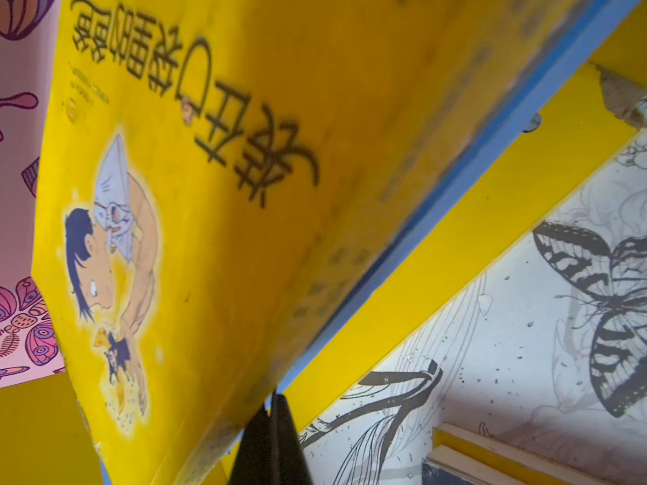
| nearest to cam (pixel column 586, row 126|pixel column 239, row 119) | pixel column 239, row 119 |
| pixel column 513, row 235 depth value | 19.1 cm |
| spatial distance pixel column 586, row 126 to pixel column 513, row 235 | 5.6 cm |
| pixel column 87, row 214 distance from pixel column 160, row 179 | 6.7 cm |
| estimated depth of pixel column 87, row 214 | 12.0 cm |
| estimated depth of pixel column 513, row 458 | 19.2 cm |
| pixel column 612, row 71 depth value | 16.4 cm |
